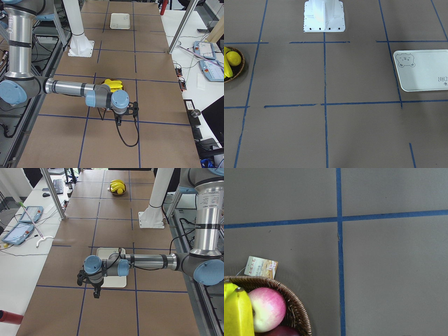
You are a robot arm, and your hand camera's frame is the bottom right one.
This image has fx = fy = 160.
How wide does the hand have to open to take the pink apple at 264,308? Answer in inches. The pink apple at 264,308: about 2.2 in.
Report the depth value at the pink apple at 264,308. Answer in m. 0.282 m or so.
